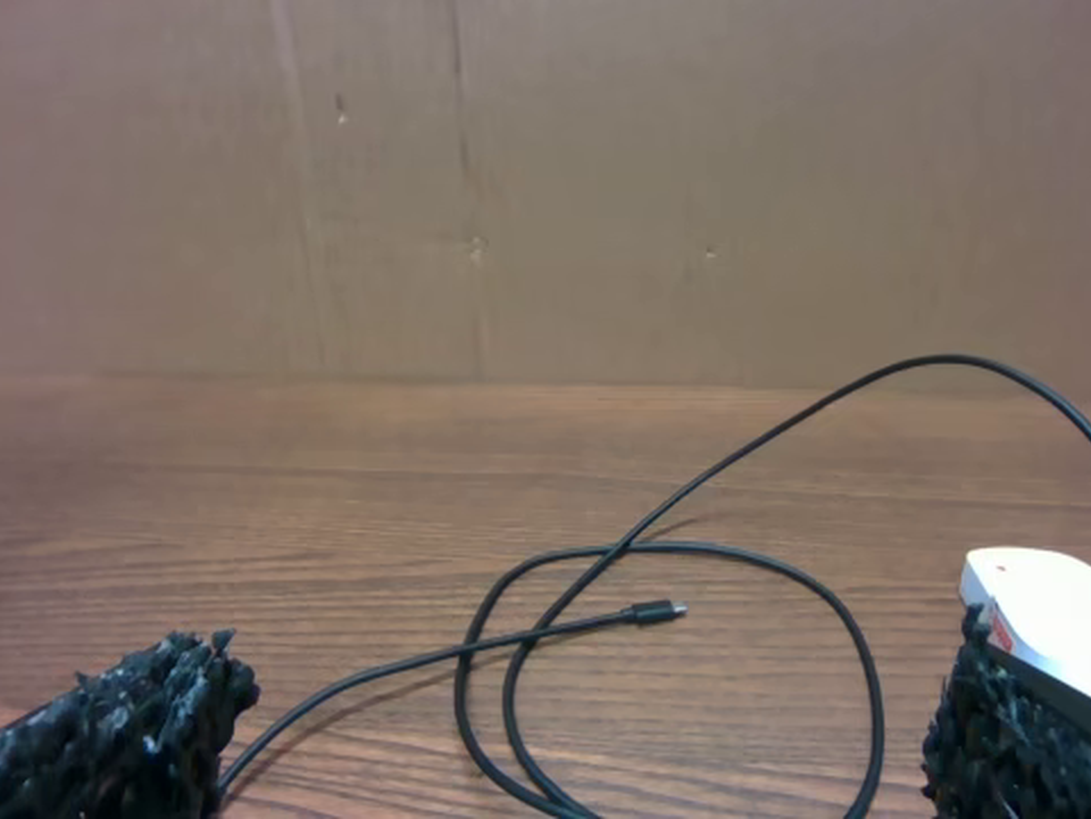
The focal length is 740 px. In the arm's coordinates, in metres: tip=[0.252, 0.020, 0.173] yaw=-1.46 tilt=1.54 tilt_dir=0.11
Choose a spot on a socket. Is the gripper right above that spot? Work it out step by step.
Socket: pixel (1076, 626)
Spot straight below the gripper: below the picture
Gap right in the picture ≈ 0.182 m
Gap up in the picture ≈ 0.148 m
Picture right, in the arm's axes = (cos(yaw), sin(yaw)) = (cos(-1.46), sin(-1.46)) = (0.111, -0.994)
Picture up, in the arm's axes = (-sin(yaw), cos(yaw)) = (0.994, 0.111)
Move = gap right × picture right + gap up × picture up = 0.182 × (0.111, -0.994) + 0.148 × (0.994, 0.111) = (0.167, -0.164) m
Target = tip + move = (0.252, 0.020) + (0.167, -0.164) = (0.419, -0.144) m
Length of the move = √(0.167² + (-0.164)²) = 0.234 m
Lined up (within 0.02 m)? 0.234 ≥ 0.02, so no
